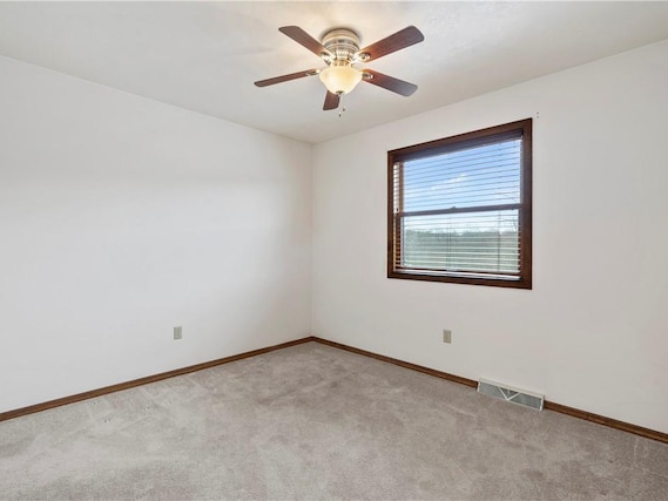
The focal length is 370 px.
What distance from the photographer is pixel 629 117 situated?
2.38m

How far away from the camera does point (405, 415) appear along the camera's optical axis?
8.43 ft

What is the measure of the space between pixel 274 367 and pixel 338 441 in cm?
144

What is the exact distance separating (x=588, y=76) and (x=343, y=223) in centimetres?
252

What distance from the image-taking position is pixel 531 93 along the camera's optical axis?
279 centimetres

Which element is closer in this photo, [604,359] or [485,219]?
[604,359]

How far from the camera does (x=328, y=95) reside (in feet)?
7.75

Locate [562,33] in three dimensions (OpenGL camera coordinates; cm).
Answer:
(135, 128, -216)

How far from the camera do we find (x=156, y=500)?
172 cm

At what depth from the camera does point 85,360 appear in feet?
9.21

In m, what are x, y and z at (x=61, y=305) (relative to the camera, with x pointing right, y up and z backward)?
(-2.01, -0.41, -2.70)

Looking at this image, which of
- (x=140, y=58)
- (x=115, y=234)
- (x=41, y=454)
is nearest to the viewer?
(x=41, y=454)

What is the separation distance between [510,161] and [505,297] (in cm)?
111

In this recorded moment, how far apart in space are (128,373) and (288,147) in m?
2.81

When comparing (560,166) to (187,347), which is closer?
(560,166)

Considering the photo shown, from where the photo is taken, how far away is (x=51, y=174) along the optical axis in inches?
104

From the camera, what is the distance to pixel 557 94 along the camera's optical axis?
266cm

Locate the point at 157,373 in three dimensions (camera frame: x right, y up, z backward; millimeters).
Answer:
(-1540, -1079, -3195)

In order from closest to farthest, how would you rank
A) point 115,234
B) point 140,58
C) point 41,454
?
point 41,454
point 140,58
point 115,234

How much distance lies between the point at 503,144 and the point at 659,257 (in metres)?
1.34

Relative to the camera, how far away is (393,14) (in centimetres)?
197

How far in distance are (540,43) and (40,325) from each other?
3.86m

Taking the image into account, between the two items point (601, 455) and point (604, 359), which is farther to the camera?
point (604, 359)
